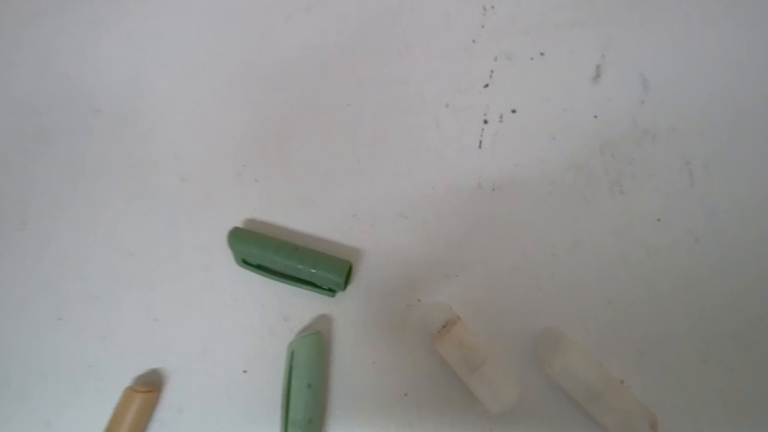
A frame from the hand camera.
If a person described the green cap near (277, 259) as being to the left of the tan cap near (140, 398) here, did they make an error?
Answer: yes
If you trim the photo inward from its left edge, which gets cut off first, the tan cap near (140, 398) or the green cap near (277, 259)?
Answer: the tan cap
